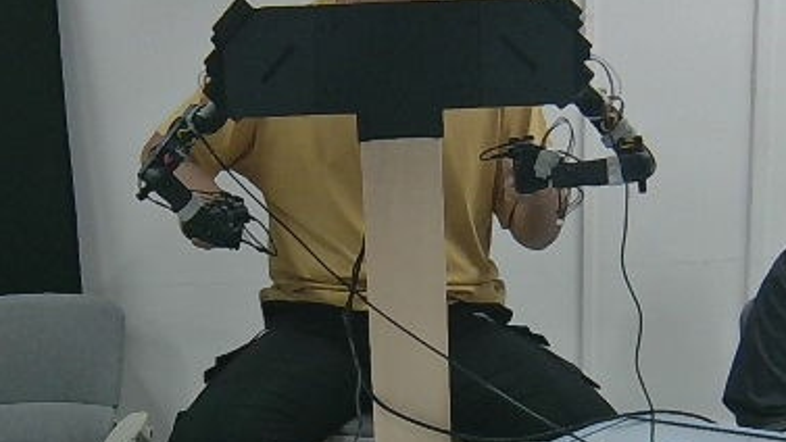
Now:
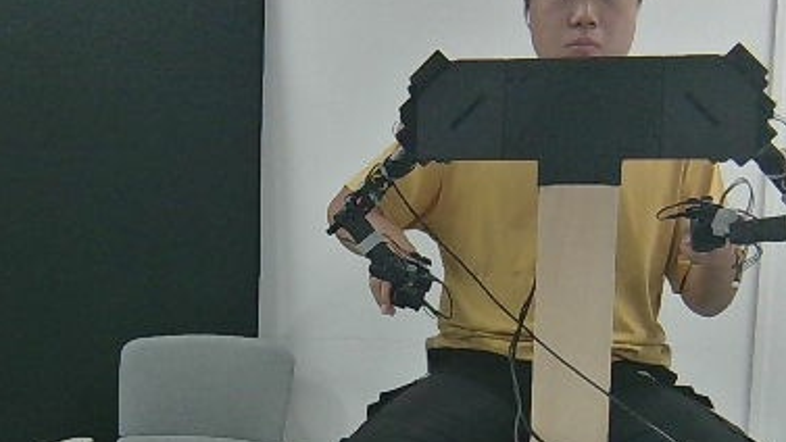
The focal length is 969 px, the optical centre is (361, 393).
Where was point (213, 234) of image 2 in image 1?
[21, 185]
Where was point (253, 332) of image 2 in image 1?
[76, 286]
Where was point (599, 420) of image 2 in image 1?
[440, 383]
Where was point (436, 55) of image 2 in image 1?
[239, 2]
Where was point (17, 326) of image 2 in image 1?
out of view
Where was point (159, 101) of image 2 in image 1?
out of view
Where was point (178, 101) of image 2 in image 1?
out of view
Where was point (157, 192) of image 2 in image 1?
out of view
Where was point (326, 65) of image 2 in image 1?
out of view
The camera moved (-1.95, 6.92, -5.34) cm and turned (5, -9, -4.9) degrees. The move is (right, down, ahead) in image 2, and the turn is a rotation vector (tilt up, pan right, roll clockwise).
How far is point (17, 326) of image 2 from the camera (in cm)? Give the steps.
Same point in image 1: out of view, so can't triangulate
Estimated depth ~ 250.0 cm
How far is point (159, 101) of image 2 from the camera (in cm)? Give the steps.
Same point in image 1: out of view, so can't triangulate
Estimated depth ~ 241.9 cm
